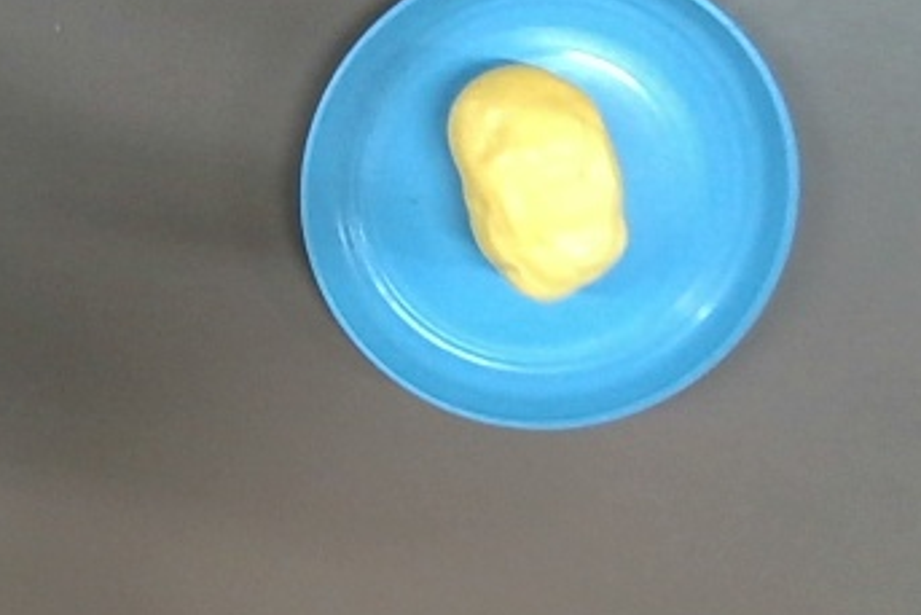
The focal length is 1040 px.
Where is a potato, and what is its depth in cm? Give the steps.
Pixel: (538, 178)
Edge pixels: (501, 65), (576, 289)
Apparent span = √((576 - 501)² + (289 - 65)²) = 236 px
Actual span ≈ 9.1 cm
Distance from the camera = focal length · actual span / apparent span = 1040 · 9.1 / 236 = 40.1 cm
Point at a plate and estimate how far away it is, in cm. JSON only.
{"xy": [390, 197], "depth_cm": 43.8}
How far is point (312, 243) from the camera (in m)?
0.433
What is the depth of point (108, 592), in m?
0.539
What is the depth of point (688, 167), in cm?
42.0
